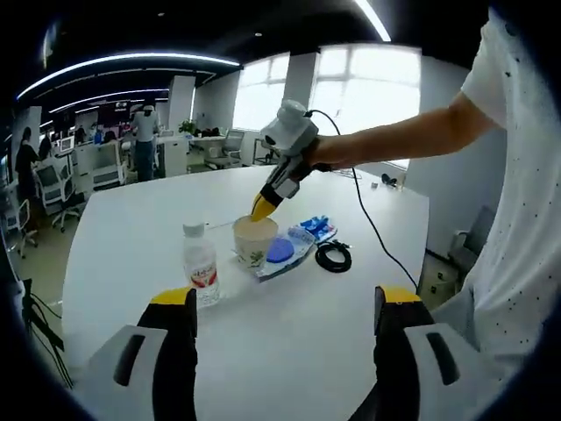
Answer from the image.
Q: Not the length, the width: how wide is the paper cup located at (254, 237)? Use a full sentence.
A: Side to side, the width of the paper cup located at (254, 237) is about 6.0 centimeters.
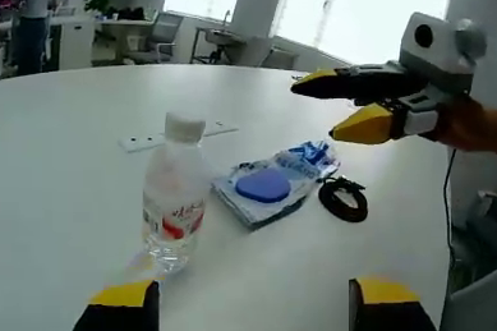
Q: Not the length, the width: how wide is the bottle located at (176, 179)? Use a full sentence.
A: Side to side, the width of the bottle located at (176, 179) is about 5.5 centimeters.
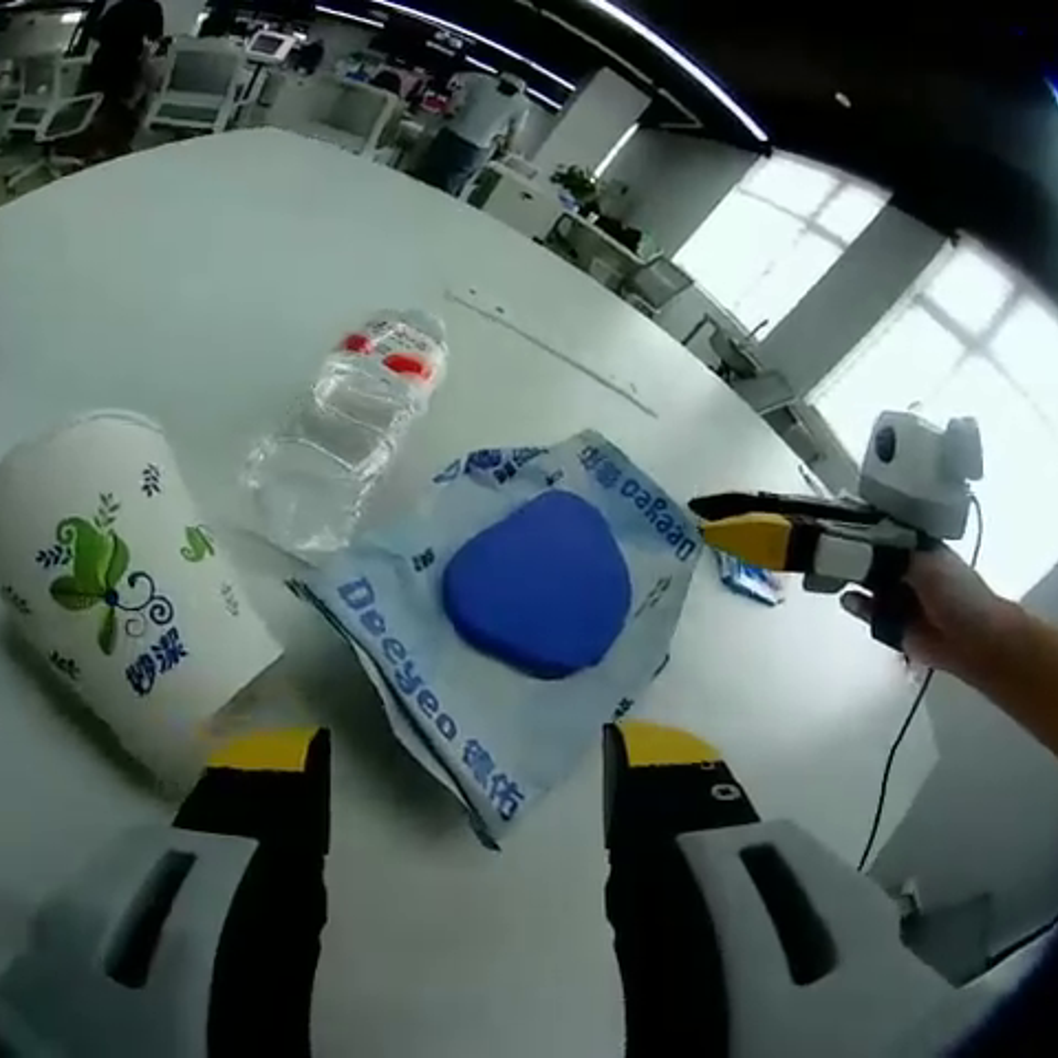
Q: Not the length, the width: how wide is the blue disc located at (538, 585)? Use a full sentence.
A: Side to side, the width of the blue disc located at (538, 585) is about 7.2 centimeters.
